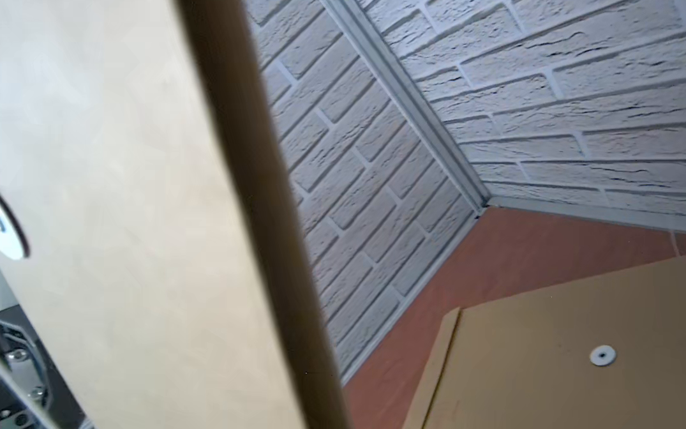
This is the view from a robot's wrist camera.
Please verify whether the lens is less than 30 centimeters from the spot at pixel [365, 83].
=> No.
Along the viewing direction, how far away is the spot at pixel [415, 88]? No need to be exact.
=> 77 centimeters.
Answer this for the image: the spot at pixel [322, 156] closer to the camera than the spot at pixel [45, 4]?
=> No.
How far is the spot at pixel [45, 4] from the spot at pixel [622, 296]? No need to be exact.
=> 52 centimeters.
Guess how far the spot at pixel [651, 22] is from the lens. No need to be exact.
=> 35 centimeters.
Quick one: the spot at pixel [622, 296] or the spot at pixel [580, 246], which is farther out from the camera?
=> The spot at pixel [580, 246].
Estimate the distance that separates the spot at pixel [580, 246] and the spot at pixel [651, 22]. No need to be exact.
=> 28 centimeters.
